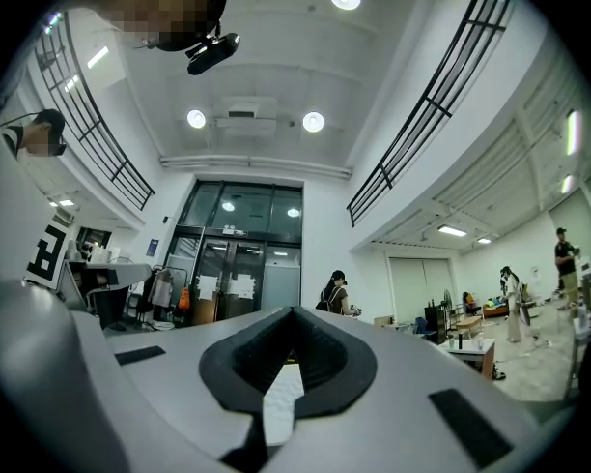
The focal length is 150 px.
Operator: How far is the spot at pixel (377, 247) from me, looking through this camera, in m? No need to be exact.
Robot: ~3.82 metres
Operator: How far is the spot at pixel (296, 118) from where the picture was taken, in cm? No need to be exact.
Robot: ~380 centimetres
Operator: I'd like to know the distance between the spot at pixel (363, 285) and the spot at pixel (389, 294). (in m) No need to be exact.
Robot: ~0.85 metres
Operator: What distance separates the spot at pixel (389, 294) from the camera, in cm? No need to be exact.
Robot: ~334 centimetres
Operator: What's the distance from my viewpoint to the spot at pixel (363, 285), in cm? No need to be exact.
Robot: ~336 centimetres
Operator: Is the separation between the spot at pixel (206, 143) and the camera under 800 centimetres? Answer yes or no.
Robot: yes
